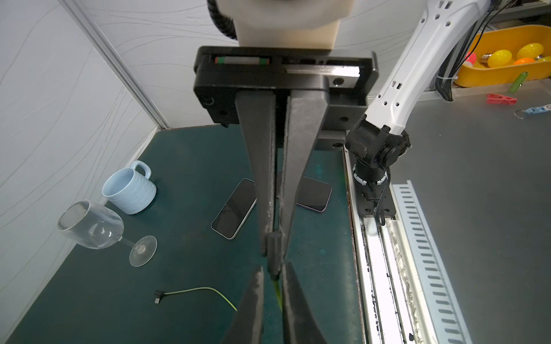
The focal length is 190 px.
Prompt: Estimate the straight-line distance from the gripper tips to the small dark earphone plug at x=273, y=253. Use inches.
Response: about 0.4 in

